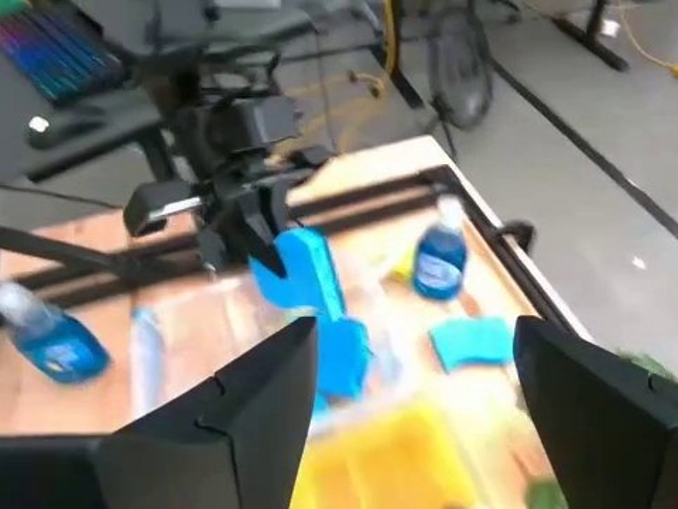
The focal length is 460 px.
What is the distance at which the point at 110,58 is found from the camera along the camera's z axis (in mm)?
975

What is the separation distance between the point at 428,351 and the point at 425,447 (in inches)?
4.93

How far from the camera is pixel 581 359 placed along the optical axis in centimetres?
7.6

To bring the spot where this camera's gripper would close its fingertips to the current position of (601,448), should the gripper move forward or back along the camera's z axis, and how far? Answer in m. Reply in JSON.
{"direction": "back", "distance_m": 0.039}

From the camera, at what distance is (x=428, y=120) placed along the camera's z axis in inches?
93.14

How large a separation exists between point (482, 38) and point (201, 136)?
213.3 centimetres

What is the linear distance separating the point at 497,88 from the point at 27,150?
240.9 centimetres

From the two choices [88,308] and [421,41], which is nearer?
[88,308]

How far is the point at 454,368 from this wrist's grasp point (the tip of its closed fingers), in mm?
504

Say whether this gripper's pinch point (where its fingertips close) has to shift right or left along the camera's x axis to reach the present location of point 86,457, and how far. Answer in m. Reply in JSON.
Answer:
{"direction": "left", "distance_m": 0.040}

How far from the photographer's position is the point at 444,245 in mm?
570

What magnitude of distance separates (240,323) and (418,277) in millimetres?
255

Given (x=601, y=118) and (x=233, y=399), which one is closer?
(x=233, y=399)

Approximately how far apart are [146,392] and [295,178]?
242mm

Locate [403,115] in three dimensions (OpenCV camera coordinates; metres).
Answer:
(0.352, -0.752, 2.454)

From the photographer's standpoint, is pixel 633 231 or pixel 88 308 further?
pixel 633 231

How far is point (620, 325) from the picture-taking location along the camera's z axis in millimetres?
1533

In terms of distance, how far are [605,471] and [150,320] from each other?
1.599 feet

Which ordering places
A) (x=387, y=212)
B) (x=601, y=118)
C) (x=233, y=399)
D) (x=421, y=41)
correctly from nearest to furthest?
(x=233, y=399), (x=387, y=212), (x=601, y=118), (x=421, y=41)

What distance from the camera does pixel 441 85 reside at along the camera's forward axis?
2036mm

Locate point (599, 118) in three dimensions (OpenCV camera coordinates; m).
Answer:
(1.405, -0.736, 2.338)

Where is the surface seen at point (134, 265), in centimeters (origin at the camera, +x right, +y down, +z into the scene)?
(-28.4, 1.5, 66.9)

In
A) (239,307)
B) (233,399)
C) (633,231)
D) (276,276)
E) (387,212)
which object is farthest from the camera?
(633,231)

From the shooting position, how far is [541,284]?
637 mm

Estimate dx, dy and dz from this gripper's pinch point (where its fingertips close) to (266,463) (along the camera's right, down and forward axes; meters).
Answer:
(-0.032, 0.014, -0.036)

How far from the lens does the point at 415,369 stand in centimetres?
58.3

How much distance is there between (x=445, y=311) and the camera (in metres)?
0.637
